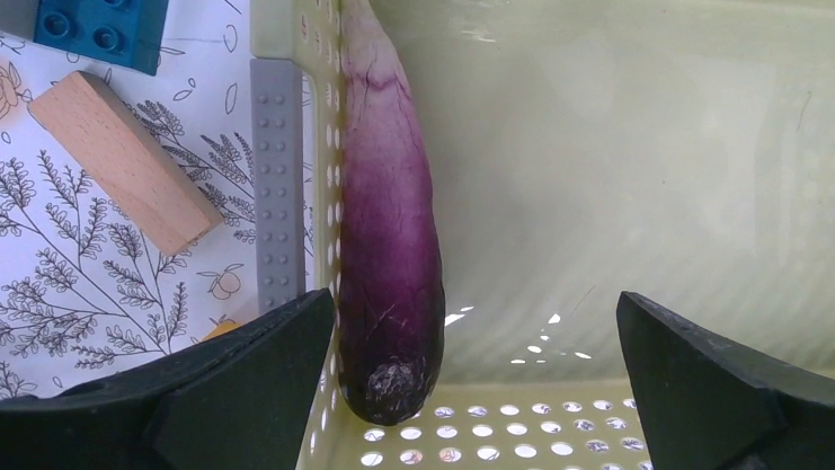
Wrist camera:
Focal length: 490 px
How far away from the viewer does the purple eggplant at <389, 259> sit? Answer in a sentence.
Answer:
Measured from the camera, the purple eggplant at <389, 259> is 186 millimetres away.
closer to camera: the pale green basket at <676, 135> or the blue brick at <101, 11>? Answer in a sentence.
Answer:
Of the two, the pale green basket at <676, 135> and the blue brick at <101, 11>, the one nearest the camera is the blue brick.
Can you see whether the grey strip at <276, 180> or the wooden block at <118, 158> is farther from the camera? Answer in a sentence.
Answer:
Between the wooden block at <118, 158> and the grey strip at <276, 180>, the one that lies farther from the camera is the wooden block.
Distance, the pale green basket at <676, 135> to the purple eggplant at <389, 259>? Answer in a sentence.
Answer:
In the real scene, the pale green basket at <676, 135> and the purple eggplant at <389, 259> are separated by 152 millimetres, point to point.
